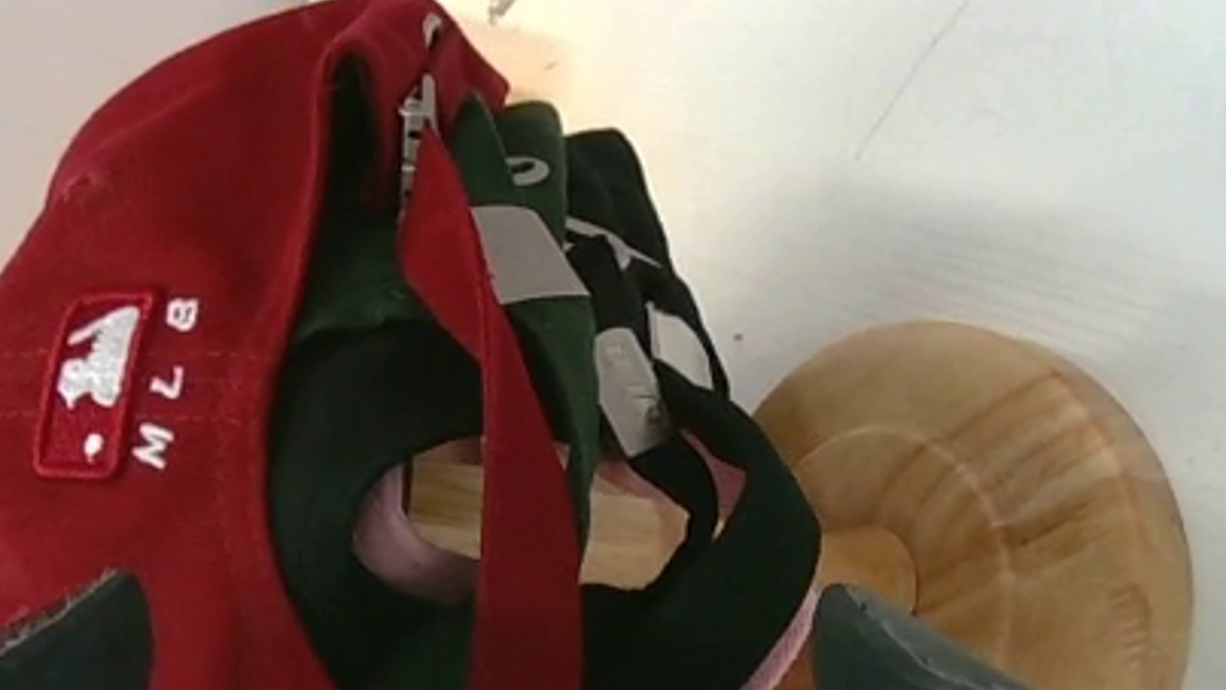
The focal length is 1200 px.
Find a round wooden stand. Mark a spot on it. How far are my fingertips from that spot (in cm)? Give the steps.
Where the fingertips would meet: pixel (479, 603), depth: about 14.9 cm
Round wooden stand: pixel (987, 490), depth: about 30.5 cm
Ahead = object depth - fingertip depth = 30.5 - 14.9 = 15.6 cm
Right of the fingertips: about 12.4 cm
Down from the fingertips: about -1.1 cm
Straight-line distance = sqrt(ahead^2 + right^2 + down^2) = sqrt(15.6^2 + 12.4^2 + (-1.1)^2) = 20.0 cm
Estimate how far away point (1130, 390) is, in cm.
30.4
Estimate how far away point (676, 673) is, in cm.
18.3
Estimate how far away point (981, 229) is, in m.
0.346
